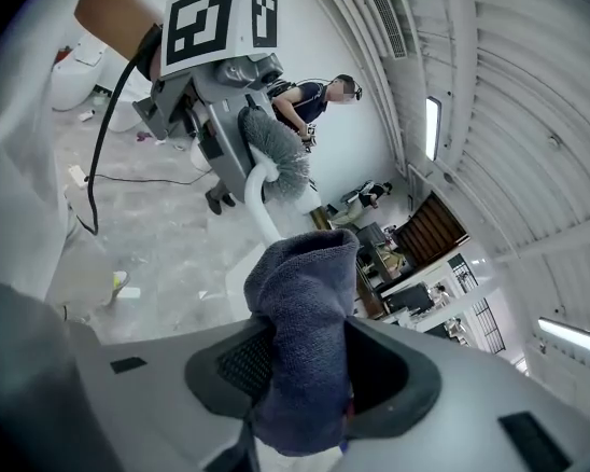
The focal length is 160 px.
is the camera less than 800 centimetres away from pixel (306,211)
yep
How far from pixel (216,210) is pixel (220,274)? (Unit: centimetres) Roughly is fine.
68 centimetres
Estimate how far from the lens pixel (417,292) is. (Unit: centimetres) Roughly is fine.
295 centimetres
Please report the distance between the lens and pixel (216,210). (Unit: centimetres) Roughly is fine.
159 centimetres
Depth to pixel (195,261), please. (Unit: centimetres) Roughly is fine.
114 centimetres
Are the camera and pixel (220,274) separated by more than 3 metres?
nope
